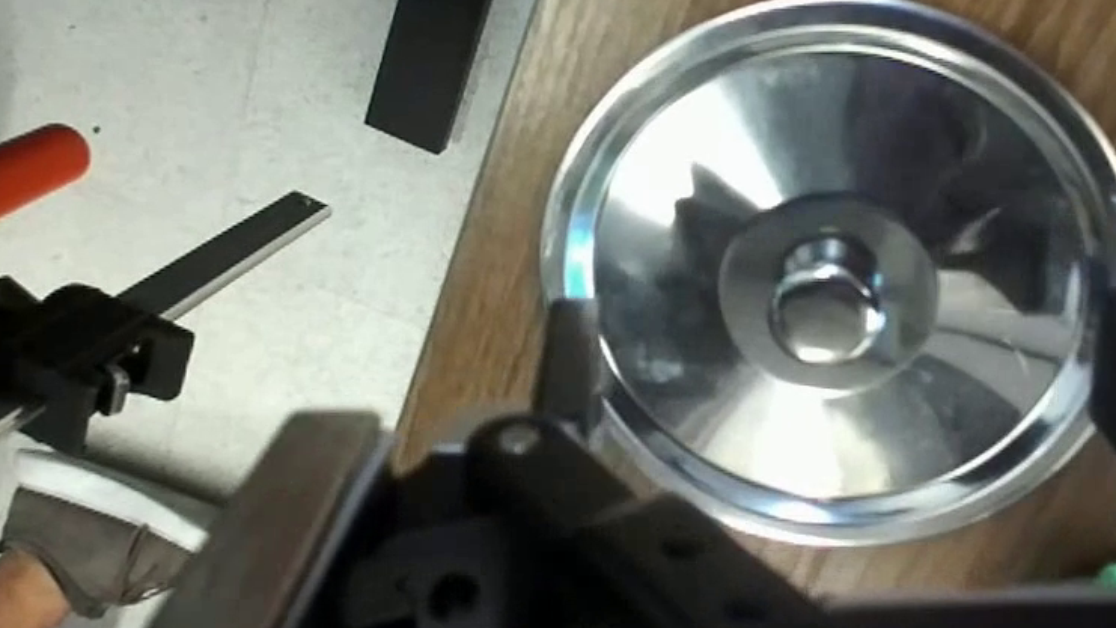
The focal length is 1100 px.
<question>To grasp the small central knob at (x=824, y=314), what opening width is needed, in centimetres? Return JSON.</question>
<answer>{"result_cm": 1.7}</answer>
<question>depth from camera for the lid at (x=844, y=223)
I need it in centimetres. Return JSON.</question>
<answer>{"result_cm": 17.9}</answer>
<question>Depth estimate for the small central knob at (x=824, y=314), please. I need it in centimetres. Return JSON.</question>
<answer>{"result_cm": 17.9}</answer>
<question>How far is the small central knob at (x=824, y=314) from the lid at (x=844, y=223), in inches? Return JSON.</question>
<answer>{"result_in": 0.6}</answer>
